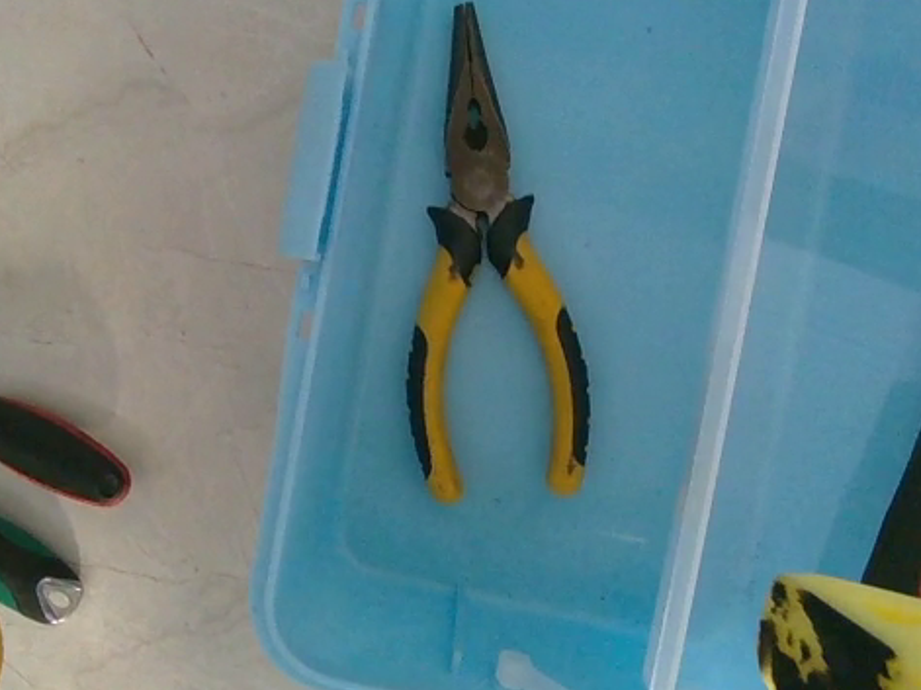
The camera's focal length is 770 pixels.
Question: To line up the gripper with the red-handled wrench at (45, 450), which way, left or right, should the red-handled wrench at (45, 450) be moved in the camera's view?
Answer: Right.

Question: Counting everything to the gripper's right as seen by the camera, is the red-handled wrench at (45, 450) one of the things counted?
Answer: No.

